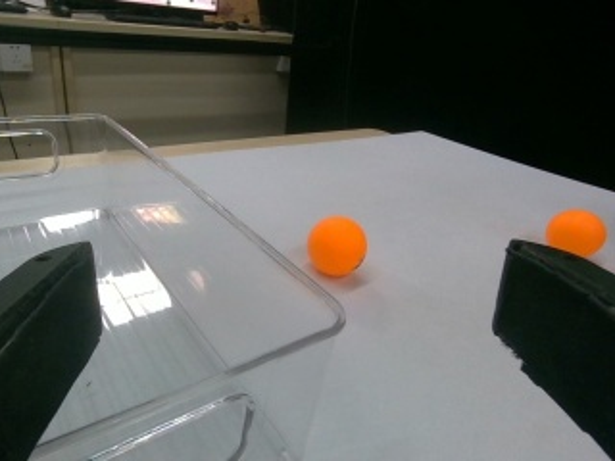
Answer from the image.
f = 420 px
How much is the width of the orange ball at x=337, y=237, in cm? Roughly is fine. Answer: 4 cm wide.
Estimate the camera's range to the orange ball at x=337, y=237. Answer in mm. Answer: I'd say 270 mm.
